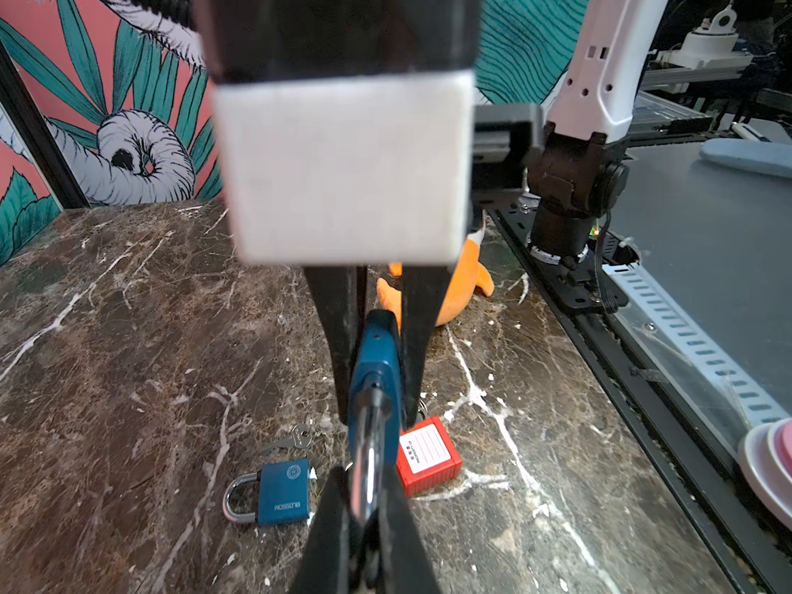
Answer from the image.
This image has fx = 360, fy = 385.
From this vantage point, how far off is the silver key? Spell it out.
Twenty-nine centimetres.
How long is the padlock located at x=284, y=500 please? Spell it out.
Six centimetres.
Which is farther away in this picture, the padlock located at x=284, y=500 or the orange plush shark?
The orange plush shark.
